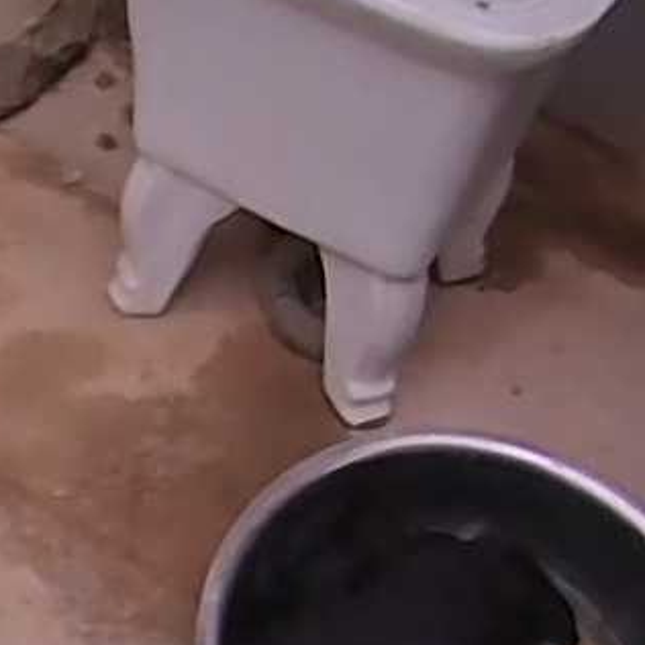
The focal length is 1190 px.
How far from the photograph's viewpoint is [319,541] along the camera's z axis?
0.754 meters

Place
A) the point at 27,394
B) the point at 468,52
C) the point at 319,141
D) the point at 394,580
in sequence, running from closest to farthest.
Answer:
1. the point at 468,52
2. the point at 394,580
3. the point at 319,141
4. the point at 27,394

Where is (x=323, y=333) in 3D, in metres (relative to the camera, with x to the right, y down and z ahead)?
(0.000, 0.009, 0.939)

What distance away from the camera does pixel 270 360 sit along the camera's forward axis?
0.968 metres

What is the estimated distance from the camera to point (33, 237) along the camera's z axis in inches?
39.78

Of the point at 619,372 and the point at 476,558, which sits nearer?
the point at 476,558

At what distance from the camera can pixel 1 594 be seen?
0.814 meters

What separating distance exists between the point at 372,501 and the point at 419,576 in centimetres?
8.7

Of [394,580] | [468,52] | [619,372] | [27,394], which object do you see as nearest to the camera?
[468,52]

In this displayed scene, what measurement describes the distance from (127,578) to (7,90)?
0.479m

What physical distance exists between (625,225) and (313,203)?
46.0cm

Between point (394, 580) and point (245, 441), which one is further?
point (245, 441)

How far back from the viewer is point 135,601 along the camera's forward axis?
822 millimetres

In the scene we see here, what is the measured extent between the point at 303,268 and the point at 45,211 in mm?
243

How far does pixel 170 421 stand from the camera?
932mm

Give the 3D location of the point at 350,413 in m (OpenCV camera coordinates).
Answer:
(0.021, 0.071, 0.933)

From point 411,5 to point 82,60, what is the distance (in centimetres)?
62.2

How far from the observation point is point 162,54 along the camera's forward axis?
2.672ft

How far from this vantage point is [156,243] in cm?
91.8

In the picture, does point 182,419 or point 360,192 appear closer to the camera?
point 360,192

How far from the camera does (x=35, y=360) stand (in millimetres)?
937

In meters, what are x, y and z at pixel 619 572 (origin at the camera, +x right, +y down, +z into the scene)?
(0.200, 0.169, 0.816)

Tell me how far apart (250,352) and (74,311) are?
0.149 meters
